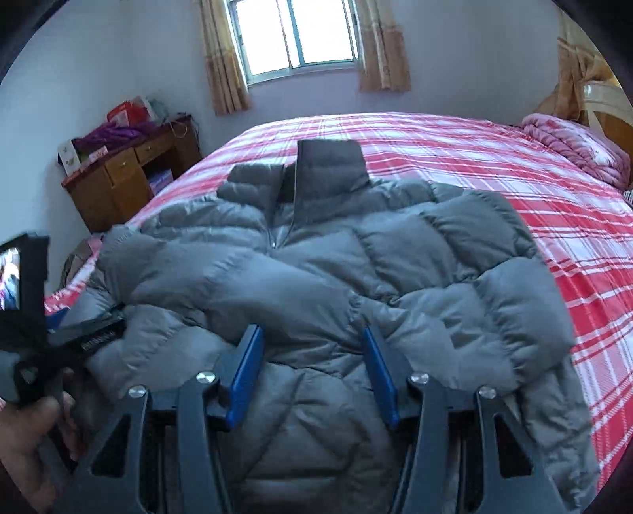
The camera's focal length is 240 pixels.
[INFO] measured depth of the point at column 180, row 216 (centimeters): 28.4
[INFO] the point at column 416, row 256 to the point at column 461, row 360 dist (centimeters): 8.7
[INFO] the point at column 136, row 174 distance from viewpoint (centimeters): 123.5
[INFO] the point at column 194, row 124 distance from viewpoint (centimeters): 173.3
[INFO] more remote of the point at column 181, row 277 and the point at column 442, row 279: point at column 181, row 277
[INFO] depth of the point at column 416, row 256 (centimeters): 17.0
